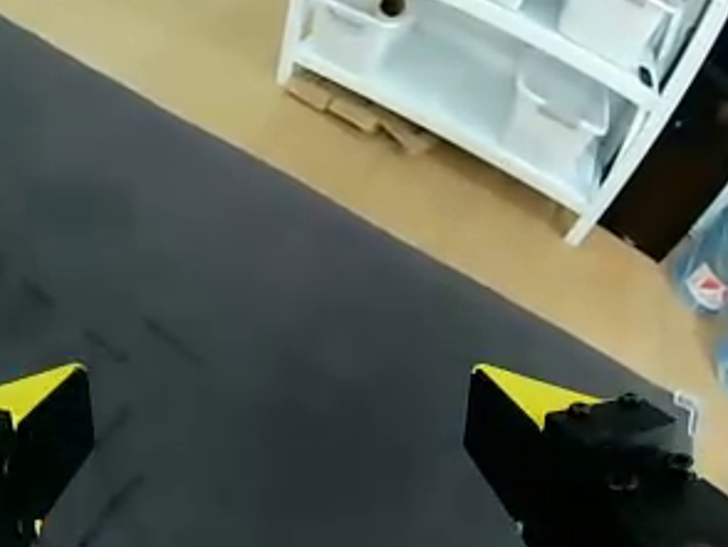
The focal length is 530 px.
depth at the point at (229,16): 76 inches
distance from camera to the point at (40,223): 14 inches
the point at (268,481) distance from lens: 12 inches
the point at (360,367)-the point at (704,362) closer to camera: the point at (360,367)
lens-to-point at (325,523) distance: 12 inches
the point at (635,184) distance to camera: 60 inches
